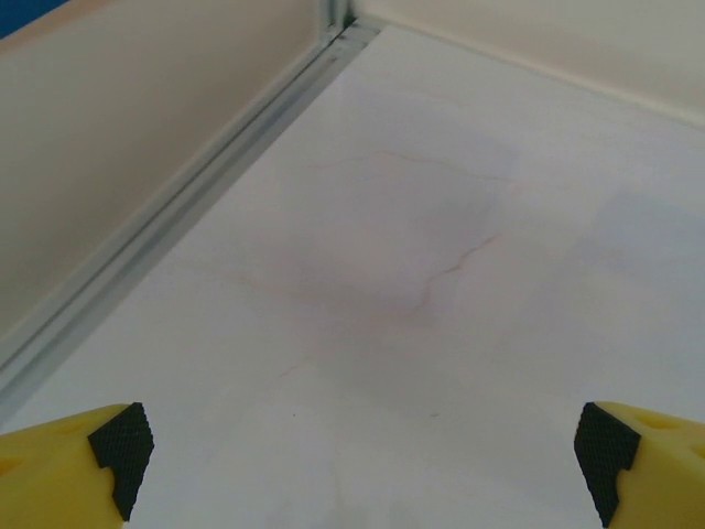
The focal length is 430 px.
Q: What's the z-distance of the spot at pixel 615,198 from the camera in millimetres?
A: 360
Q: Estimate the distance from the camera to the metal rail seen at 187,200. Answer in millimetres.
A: 353
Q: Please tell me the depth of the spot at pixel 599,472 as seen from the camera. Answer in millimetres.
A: 86
